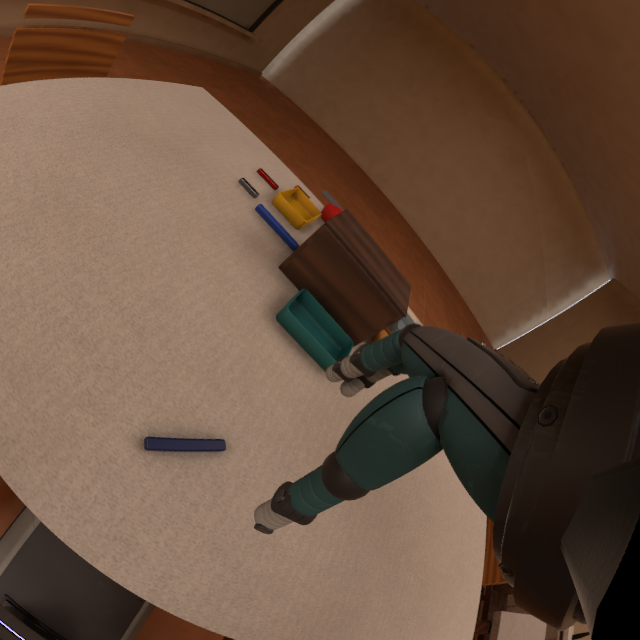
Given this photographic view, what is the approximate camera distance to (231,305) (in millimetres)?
416

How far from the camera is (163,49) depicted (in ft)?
8.256

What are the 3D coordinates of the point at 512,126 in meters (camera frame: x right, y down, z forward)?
(4.127, -4.148, 4.230)

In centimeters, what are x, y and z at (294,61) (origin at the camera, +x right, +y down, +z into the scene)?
(-60.7, -615.6, 491.8)

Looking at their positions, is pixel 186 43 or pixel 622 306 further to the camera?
pixel 622 306

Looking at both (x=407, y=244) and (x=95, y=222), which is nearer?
(x=95, y=222)

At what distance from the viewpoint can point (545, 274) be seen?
18.128 ft

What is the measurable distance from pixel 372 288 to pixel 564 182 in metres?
7.289

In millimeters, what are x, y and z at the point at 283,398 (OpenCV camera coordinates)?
(-52, 112, 399)

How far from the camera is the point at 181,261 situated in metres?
0.384

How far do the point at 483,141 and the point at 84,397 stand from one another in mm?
7015

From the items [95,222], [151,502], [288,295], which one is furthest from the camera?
[288,295]

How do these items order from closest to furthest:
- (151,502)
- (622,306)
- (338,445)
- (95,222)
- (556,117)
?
(338,445) < (151,502) < (95,222) < (556,117) < (622,306)

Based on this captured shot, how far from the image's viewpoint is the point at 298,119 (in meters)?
4.684

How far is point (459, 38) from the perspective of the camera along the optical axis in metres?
3.533

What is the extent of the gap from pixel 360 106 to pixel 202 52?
3.553 metres

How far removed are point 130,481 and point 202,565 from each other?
11.4 cm

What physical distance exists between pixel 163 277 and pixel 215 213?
0.650 feet

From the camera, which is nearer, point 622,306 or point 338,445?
point 338,445

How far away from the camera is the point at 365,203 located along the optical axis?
435.7cm

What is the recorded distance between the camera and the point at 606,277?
4.778 meters

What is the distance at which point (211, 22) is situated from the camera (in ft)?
8.795

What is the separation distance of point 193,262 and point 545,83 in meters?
5.852
